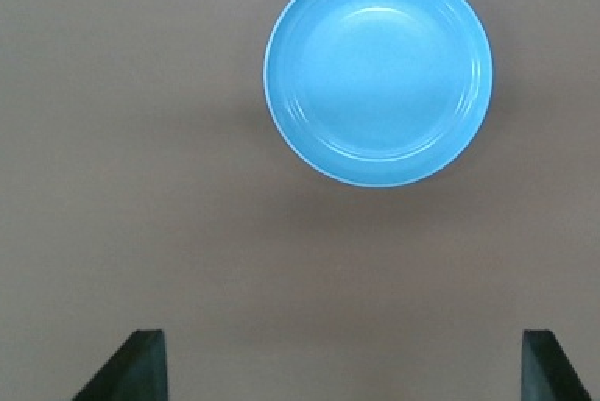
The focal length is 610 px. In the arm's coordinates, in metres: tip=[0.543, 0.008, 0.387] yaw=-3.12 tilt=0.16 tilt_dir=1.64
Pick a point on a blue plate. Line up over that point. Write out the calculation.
Blue plate: at (376, 60)
Spot straight below the gripper: (368, 75)
Error right in the picture: about 0.007 m
Error up in the picture: about 0.014 m
Picture right, in the arm's axes = (cos(yaw), sin(yaw)) = (cos(-3.12), sin(-3.12)) = (-1.000, -0.022)
Picture up, in the arm's axes = (-sin(yaw), cos(yaw)) = (0.022, -1.000)
Move = error right * picture right + error up * picture up = 0.007 * (-1.000, -0.022) + 0.014 * (0.022, -1.000) = (-0.007, -0.014) m
Target = tip + move = (0.543, 0.008) + (-0.007, -0.014) = (0.536, -0.006) m
Length of the move = sqrt((-0.007)^2 + (-0.014)^2) = 0.016 m
Lined up to begin with (within 0.02 m)? 0.016 < 0.02, so yes
